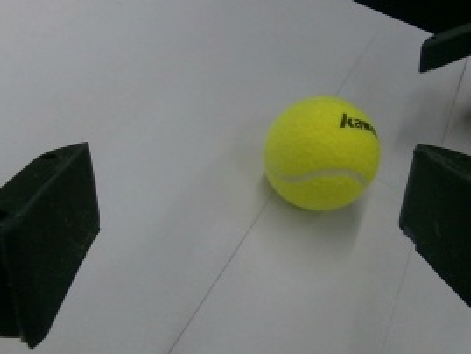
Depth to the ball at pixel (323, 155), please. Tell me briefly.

The distance between the lens and the ball at pixel (323, 155) is 0.194 m.

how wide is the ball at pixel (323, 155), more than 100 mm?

Nope

